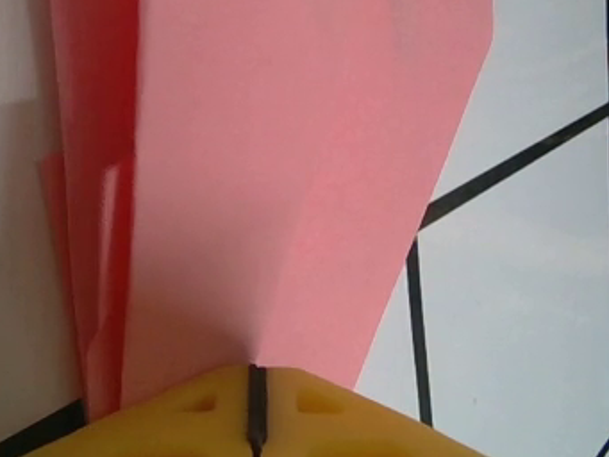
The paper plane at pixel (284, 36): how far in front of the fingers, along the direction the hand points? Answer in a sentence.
Projected onto the approach axis, the distance from the fingertips to the paper plane at pixel (284, 36) comes to 0.019 metres.
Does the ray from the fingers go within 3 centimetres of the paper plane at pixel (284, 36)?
Nope.
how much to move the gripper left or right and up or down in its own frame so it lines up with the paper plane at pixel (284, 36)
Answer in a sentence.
To center the paper plane at pixel (284, 36) on the tool axis, the gripper moves 0.004 metres right and 0.044 metres up.
